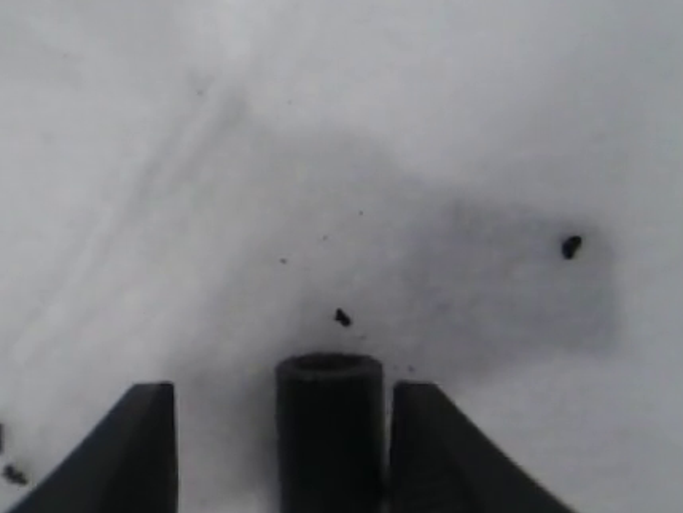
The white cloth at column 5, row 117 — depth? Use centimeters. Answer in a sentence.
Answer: I'd estimate 12.5 cm.
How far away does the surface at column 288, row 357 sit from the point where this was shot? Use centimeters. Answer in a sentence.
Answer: It's about 13.6 cm away.
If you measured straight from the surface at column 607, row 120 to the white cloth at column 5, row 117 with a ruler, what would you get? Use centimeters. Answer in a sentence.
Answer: They're about 10.4 cm apart.
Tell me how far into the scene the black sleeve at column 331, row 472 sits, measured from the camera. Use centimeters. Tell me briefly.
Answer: Approximately 12.3 cm.
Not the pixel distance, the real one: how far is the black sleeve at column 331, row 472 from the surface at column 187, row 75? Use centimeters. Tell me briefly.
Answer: About 6.9 cm, straight-line.
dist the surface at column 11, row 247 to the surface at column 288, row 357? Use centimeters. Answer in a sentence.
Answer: My estimate is 5.0 cm.
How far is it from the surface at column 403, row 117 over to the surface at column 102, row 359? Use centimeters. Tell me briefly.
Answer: Straight line: 6.6 cm.
